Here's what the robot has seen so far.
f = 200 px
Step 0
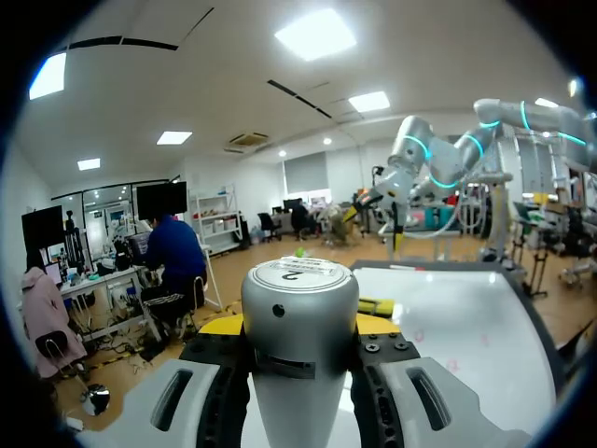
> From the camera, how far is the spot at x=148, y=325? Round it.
The camera depth at the spot at x=148, y=325 is 1.5 m.
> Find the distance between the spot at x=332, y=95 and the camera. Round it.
The photo places the spot at x=332, y=95 at a depth of 2.5 m.
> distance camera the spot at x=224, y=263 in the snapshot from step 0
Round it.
The camera sees the spot at x=224, y=263 in the snapshot from step 0 at a depth of 3.8 m.
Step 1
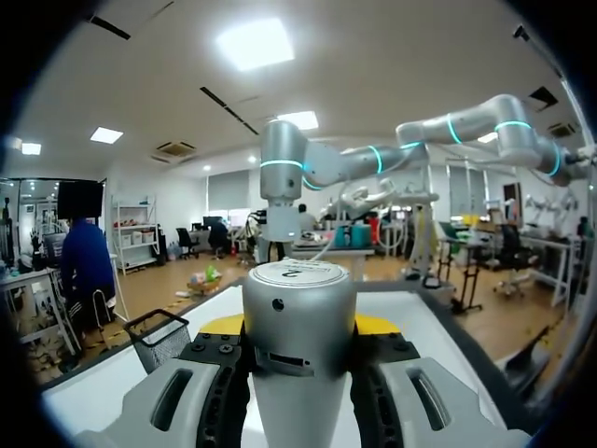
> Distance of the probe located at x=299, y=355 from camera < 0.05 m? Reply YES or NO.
NO
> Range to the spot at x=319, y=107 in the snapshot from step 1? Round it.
From the lens, the spot at x=319, y=107 in the snapshot from step 1 is about 2.5 m away.
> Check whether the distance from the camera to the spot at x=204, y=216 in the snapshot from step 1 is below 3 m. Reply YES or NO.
NO
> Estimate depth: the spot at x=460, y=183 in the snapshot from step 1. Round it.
From the look of it, the spot at x=460, y=183 in the snapshot from step 1 is 3.5 m from the camera.
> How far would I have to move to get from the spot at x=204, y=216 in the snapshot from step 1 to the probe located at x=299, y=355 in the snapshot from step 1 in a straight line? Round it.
Measured in 3D, the distance from the spot at x=204, y=216 in the snapshot from step 1 to the probe located at x=299, y=355 in the snapshot from step 1 is 6.1 m.
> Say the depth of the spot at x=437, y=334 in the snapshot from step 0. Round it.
Along the camera's viewing axis, the spot at x=437, y=334 in the snapshot from step 0 is 0.3 m out.
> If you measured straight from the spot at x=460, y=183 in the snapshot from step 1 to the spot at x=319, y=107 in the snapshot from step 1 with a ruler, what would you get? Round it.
distance from the spot at x=460, y=183 in the snapshot from step 1 to the spot at x=319, y=107 in the snapshot from step 1 is roughly 3.7 m
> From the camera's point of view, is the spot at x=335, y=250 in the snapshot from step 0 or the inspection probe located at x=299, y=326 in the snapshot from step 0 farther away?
Given the inspection probe located at x=299, y=326 in the snapshot from step 0 and the spot at x=335, y=250 in the snapshot from step 0, the farther one from the lens is the spot at x=335, y=250 in the snapshot from step 0.
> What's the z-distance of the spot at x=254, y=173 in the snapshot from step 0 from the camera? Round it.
The spot at x=254, y=173 in the snapshot from step 0 lies at roughly 5.5 m from the camera.
